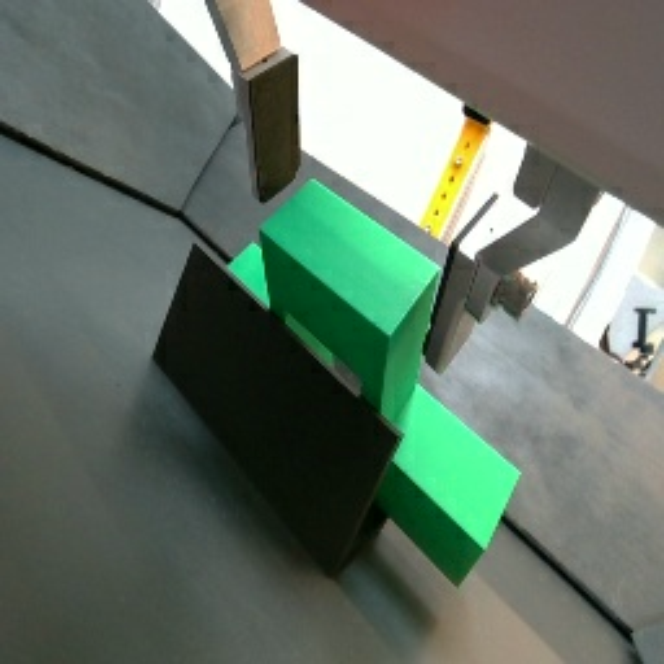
**Question:** the depth at the surface at x=296, y=379 in cm?
**Answer:** About 16.3 centimetres.

**Question:** From the camera's viewpoint, is the surface at x=320, y=382 closer in than the surface at x=595, y=271? (Y/N)
**Answer:** Y.

**Question:** whats closer to the camera the surface at x=608, y=548 or the surface at x=618, y=211
**Answer:** The surface at x=608, y=548.

**Question:** how far away is the surface at x=385, y=29 from the camera in this shot
[cm]
**Answer:** About 7.2 centimetres.

**Question:** Quick one: depth of the surface at x=40, y=162 in cm?
**Answer:** About 35.0 centimetres.

**Question:** For the log: distance between the surface at x=618, y=211 and the surface at x=296, y=379 in cm?
**Answer:** About 50.2 centimetres.

**Question:** Please determine how far apart the surface at x=595, y=271 and the surface at x=608, y=548 are. [cm]
**Answer:** About 26.8 centimetres.

**Question:** Calculate the distance from the surface at x=385, y=29 to the surface at x=320, y=382. [cm]
**Answer:** About 10.3 centimetres.

